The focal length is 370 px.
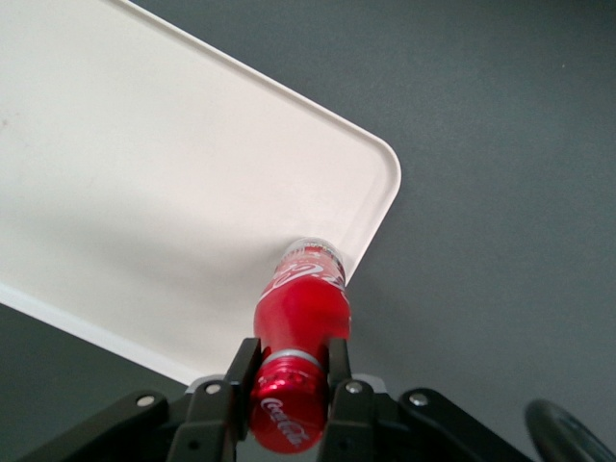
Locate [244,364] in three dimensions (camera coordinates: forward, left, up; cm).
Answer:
(13.0, 2.4, -4.7)

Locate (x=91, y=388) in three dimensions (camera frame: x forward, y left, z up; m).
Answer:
(0.330, 0.198, -0.141)

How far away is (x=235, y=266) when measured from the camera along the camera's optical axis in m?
0.318

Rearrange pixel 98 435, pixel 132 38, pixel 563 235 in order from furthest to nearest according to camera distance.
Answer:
1. pixel 563 235
2. pixel 132 38
3. pixel 98 435

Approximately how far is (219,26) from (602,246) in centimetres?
38.3

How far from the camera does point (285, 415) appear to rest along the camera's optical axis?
0.415 ft

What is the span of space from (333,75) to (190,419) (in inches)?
10.73

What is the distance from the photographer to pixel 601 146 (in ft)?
1.051

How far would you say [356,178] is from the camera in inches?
12.27

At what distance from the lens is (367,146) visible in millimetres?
308

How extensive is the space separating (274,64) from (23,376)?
13.67 inches

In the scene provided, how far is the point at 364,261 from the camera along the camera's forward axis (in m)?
0.325

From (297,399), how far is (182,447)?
0.054 metres

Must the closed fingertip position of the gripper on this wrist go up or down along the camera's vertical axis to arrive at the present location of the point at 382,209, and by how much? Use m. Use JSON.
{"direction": "up", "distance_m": 0.072}

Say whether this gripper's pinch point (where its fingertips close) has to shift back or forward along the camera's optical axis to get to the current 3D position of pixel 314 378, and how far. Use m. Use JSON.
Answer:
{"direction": "back", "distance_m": 0.024}

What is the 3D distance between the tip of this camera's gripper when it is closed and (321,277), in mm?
56

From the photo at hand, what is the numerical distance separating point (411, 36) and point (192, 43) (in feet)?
0.570

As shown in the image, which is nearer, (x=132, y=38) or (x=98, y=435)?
(x=98, y=435)

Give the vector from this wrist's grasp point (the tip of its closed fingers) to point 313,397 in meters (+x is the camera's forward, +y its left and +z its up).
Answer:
(-0.028, -0.010, -0.003)

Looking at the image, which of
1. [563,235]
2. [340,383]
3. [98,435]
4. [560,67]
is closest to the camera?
[98,435]

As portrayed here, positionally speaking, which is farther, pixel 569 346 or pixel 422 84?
pixel 569 346

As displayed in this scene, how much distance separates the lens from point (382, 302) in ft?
1.090

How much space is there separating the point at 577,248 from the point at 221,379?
34.9 cm

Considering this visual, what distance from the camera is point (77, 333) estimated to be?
1.050 feet

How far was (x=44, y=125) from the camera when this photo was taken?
0.291 meters

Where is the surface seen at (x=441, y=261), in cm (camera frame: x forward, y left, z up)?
(32.9, -11.4, -2.6)

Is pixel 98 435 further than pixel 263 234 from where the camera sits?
No
